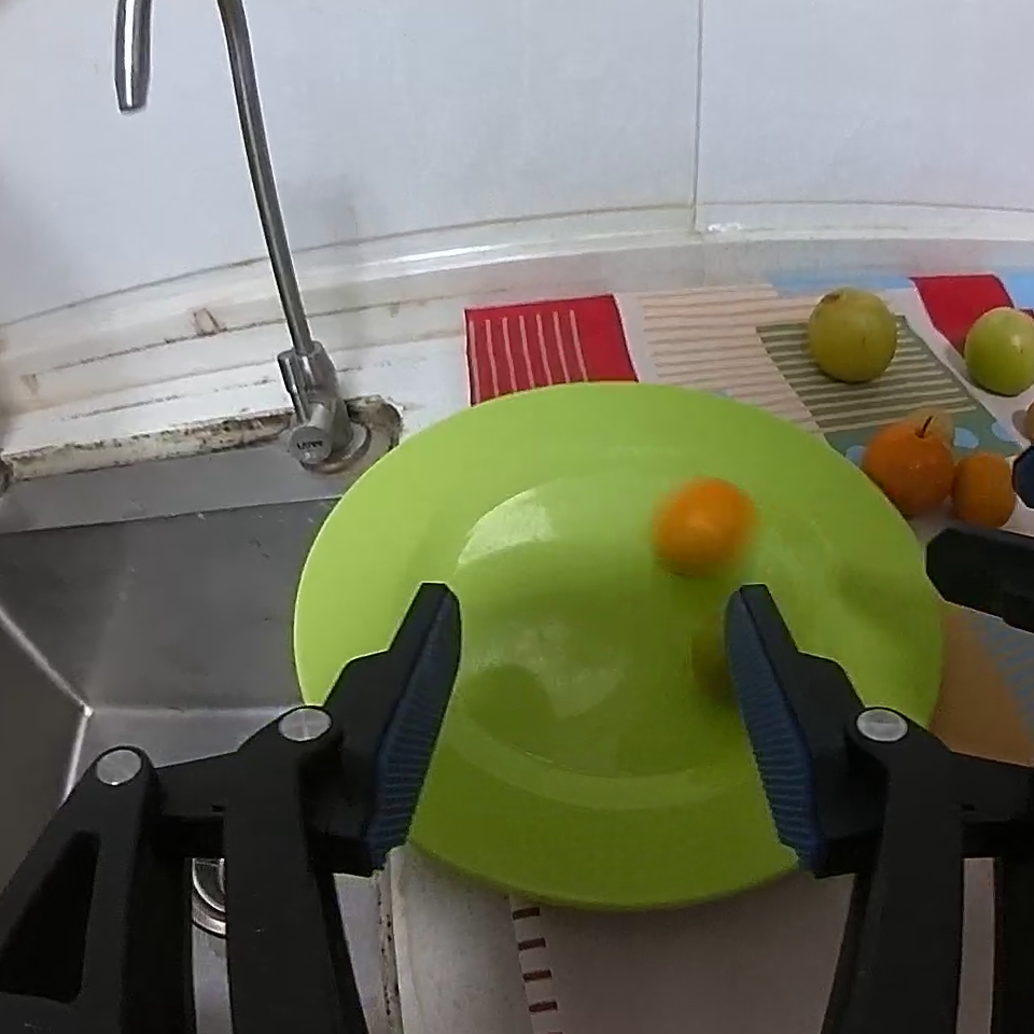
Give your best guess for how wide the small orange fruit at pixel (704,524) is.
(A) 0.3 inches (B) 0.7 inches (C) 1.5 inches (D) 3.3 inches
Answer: (C) 1.5 inches
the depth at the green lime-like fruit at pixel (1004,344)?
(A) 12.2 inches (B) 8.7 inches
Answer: (A) 12.2 inches
